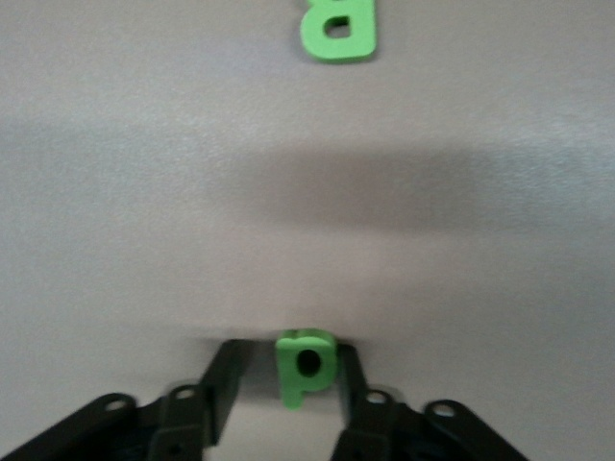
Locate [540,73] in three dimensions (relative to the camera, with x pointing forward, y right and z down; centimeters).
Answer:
(12.6, 7.9, -5.5)

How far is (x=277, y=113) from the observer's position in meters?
0.132

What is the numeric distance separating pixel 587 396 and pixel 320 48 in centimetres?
16.8

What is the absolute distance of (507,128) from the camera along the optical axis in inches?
5.12

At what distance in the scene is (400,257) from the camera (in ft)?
0.460

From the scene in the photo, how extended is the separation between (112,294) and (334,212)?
0.094 meters

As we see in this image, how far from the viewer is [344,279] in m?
0.143

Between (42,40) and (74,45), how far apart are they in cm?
1.1

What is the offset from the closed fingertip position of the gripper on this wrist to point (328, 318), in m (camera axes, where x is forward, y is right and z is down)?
(-0.018, 0.017, -0.029)

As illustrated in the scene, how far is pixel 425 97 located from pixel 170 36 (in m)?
0.091

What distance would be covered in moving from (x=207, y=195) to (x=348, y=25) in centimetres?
7.8

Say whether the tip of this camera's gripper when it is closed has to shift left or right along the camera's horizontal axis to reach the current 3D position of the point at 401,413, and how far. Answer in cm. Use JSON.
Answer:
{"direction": "right", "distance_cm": 3.8}

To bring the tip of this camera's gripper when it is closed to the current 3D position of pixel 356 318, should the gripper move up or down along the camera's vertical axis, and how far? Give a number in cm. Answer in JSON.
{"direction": "up", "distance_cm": 3.0}

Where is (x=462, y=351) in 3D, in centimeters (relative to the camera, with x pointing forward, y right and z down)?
(14.6, 6.0, 4.6)

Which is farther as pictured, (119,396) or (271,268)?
(271,268)

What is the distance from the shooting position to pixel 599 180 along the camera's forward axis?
13.2 cm

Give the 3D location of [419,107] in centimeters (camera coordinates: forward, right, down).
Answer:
(13.0, 3.8, -4.5)

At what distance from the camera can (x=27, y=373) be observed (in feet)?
0.511

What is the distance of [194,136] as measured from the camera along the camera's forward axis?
0.135m

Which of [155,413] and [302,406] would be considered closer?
[155,413]

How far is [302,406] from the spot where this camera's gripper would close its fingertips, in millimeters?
16

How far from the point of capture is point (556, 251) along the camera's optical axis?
13.7 cm

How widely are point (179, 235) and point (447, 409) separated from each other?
109 mm

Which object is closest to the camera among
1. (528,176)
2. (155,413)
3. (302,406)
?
(155,413)

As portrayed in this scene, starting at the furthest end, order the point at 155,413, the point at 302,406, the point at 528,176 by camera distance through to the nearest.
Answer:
1. the point at 302,406
2. the point at 528,176
3. the point at 155,413

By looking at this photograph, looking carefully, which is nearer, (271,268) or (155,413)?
(155,413)

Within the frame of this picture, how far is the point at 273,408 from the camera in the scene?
154 mm
